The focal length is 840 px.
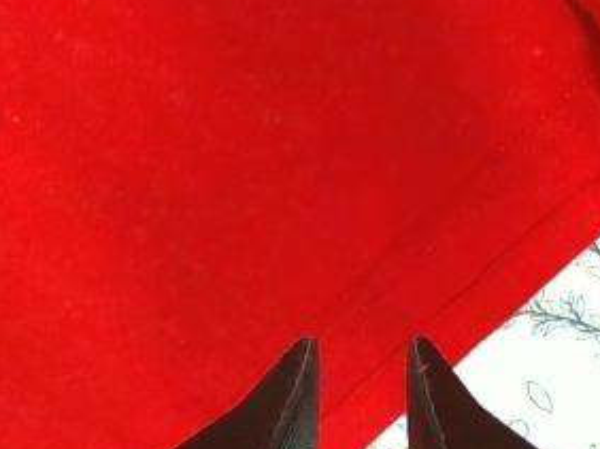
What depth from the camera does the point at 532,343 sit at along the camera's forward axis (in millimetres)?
210

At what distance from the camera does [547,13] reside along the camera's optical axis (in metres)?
0.183

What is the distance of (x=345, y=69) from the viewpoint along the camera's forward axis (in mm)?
190

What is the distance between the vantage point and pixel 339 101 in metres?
0.192

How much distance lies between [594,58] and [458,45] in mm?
31

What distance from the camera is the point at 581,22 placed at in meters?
0.184

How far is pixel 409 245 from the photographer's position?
202 mm

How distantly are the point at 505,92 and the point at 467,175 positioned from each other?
0.021 meters

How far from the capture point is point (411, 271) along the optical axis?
205mm

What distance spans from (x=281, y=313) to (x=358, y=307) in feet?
0.063

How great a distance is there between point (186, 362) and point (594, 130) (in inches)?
4.55

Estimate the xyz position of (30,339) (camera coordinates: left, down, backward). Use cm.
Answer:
(6.7, 2.9, -21.4)

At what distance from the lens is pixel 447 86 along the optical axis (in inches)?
7.48

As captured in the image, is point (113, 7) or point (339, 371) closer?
point (113, 7)

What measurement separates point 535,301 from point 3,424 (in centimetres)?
14.1

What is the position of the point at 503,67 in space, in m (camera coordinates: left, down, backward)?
(-0.046, -0.036, -0.188)

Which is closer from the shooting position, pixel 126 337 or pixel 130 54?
pixel 130 54

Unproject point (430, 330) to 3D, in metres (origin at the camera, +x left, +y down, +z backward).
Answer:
(-0.033, 0.027, -0.210)

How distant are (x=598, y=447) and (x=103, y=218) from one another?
0.143 meters

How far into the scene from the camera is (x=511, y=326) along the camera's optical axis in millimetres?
209
